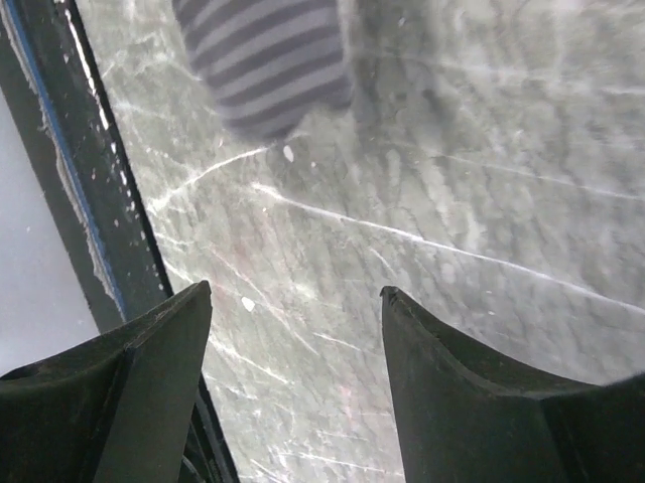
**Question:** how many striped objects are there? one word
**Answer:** One

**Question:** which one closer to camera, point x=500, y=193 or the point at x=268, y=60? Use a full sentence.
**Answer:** Between point x=500, y=193 and the point at x=268, y=60, the one closer to the camera is point x=500, y=193.

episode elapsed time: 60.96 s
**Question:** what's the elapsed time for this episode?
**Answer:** 60.96 s

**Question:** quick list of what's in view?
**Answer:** striped item, gripper fingers, scratched grey surface, dark edge with blue line

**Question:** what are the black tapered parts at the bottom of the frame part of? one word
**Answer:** Gripper

